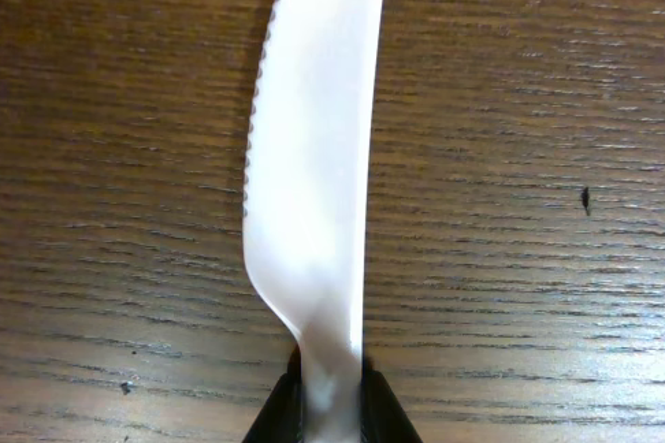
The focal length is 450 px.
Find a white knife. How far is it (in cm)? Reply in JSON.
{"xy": [315, 82], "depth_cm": 7.7}
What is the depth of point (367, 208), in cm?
8.7
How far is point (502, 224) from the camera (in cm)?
8.7
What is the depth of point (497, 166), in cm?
8.4
